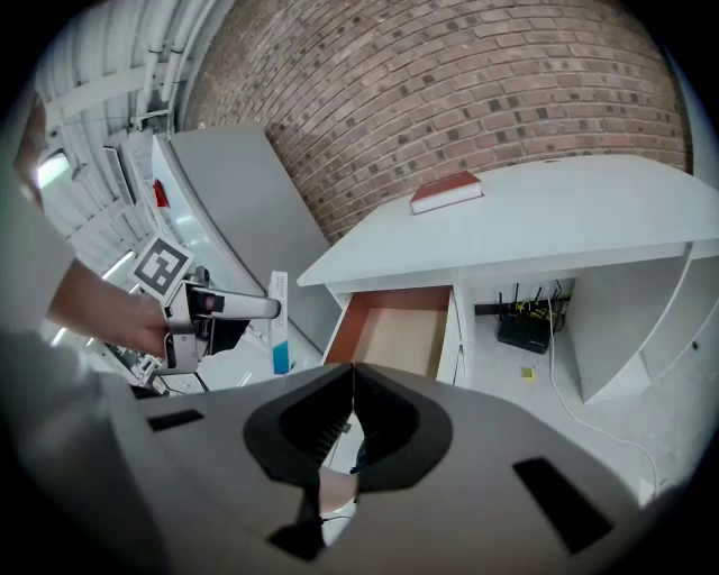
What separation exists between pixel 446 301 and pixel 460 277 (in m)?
0.129

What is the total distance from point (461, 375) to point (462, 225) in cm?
41.3

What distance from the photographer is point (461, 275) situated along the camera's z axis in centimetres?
26.3

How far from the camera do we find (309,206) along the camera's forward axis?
0.980 metres

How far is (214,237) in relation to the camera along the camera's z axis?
520mm

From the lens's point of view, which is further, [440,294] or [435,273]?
[440,294]

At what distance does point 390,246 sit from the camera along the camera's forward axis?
1.036ft

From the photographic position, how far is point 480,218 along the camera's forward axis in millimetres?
235

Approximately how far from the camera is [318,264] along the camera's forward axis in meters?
0.450

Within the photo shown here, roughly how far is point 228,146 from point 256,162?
0.159 meters

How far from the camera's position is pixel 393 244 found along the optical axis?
1.035 feet

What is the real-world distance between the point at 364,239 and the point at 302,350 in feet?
2.256

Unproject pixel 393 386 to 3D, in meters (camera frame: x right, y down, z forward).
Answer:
(0.017, 0.048, 0.070)

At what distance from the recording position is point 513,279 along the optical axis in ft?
1.903

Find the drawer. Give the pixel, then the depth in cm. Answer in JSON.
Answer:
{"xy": [397, 341], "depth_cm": 44.0}

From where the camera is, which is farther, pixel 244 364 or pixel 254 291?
pixel 244 364

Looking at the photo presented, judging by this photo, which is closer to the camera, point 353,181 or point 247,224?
point 247,224

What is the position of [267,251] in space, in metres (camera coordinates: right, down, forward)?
(-0.397, -0.144, 0.705)
